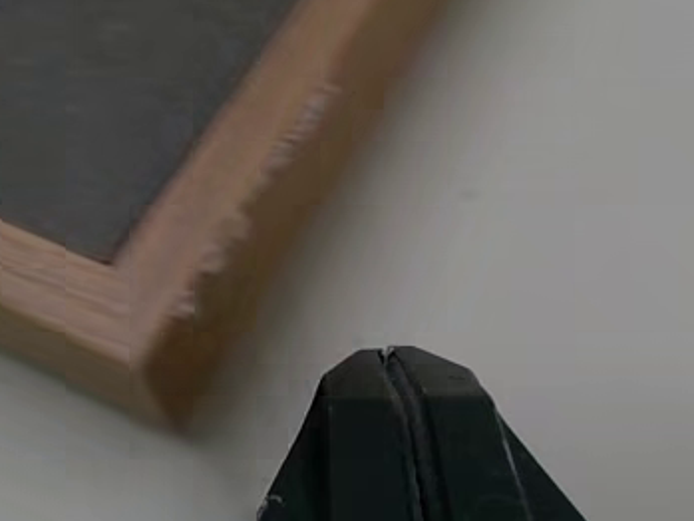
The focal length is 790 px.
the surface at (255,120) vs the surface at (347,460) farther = the surface at (255,120)
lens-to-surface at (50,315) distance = 3.7 in
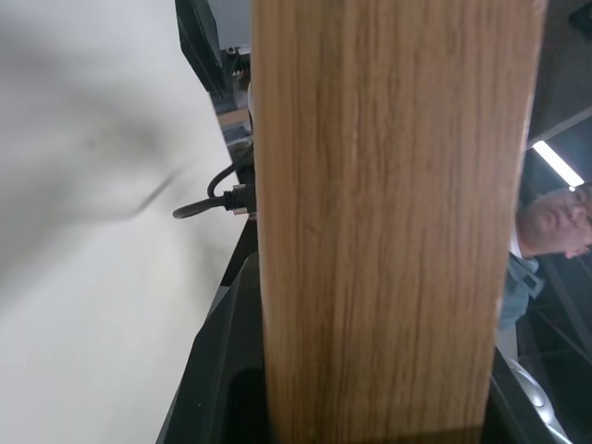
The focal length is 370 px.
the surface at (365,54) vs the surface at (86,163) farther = the surface at (86,163)
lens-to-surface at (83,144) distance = 9.8 in
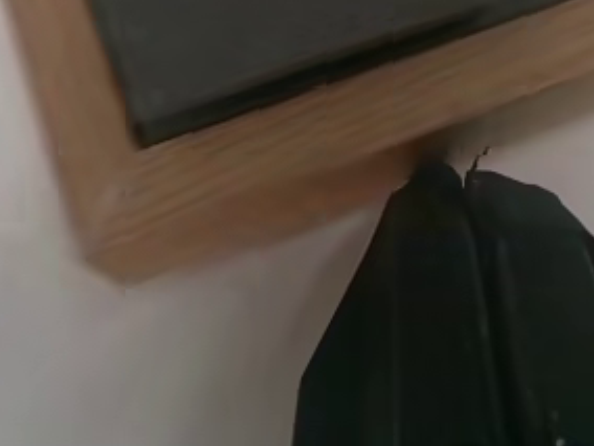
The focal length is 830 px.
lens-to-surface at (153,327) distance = 3.9 in
